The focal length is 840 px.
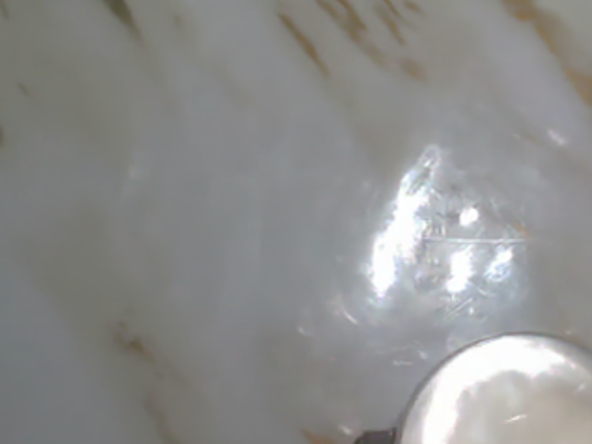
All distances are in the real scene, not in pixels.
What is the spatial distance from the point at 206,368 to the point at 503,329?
0.103 m

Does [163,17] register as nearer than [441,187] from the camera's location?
No

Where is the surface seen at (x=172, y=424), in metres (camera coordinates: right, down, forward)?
(-0.041, 0.069, 0.290)

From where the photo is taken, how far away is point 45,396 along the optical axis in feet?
0.973

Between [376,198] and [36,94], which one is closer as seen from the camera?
[376,198]

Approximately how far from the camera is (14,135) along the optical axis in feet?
1.039

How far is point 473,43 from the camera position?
0.305 meters

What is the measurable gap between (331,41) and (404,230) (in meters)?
0.075

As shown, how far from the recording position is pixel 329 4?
314 millimetres

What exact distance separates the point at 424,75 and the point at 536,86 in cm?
4.1

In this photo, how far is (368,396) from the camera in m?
0.284

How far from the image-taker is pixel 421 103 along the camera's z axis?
0.992 ft

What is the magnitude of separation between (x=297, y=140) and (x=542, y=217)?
9.1 centimetres

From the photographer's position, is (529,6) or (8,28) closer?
(529,6)

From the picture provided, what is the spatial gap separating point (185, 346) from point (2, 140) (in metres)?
0.100

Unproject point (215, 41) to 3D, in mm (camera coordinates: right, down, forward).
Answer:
(-29, -66, 316)

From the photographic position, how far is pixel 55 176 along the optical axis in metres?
0.312

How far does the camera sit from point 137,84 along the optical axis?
1.035 ft

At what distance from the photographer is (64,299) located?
0.992ft

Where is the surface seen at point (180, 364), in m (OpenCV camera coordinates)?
(-0.039, 0.049, 0.294)

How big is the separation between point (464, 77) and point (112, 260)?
0.141m
